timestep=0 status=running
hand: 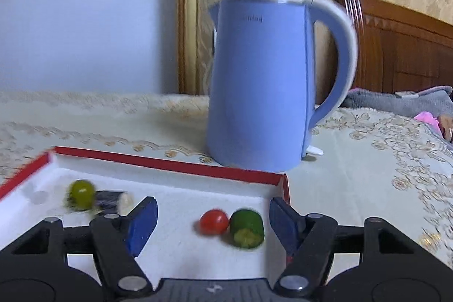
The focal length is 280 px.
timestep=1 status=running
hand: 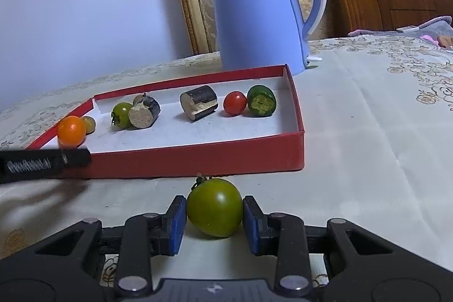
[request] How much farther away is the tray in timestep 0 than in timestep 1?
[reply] 10.1 cm
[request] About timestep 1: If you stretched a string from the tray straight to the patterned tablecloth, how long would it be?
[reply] 18.6 cm
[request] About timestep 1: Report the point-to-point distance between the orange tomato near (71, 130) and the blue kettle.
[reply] 32.4 cm
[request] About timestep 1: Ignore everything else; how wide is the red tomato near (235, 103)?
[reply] 2.7 cm
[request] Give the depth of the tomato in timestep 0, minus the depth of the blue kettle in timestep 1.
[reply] -13.6 cm
